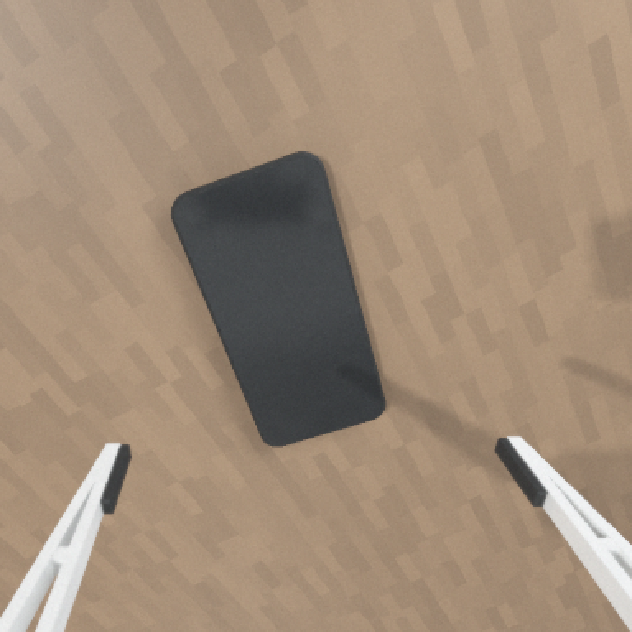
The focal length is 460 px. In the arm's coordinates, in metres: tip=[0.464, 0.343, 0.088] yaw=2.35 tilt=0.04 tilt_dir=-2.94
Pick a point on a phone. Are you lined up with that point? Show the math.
Phone: pixel (283, 297)
Going straight down, the gripper lands at: (275, 286)
Offset right in the image ≈ 0.004 m
Offset up in the image ≈ -0.006 m
Image right, in the arm's axes = (cos(yaw), sin(yaw)) = (cos(2.35), sin(2.35)) = (-0.703, 0.711)
Image up, in the arm's axes = (-sin(yaw), cos(yaw)) = (-0.711, -0.703)
Move = offset right × image right + offset up × image up = 0.004 × (-0.703, 0.711) + (-0.006) × (-0.711, -0.703) = (0.001, 0.007) m
Target = tip + move = (0.464, 0.343) + (0.001, 0.007) = (0.465, 0.350) m
Length of the move = √(0.001² + 0.007²) = 0.007 m
Lined up (within 0.02 m)? 0.007 < 0.02, so yes
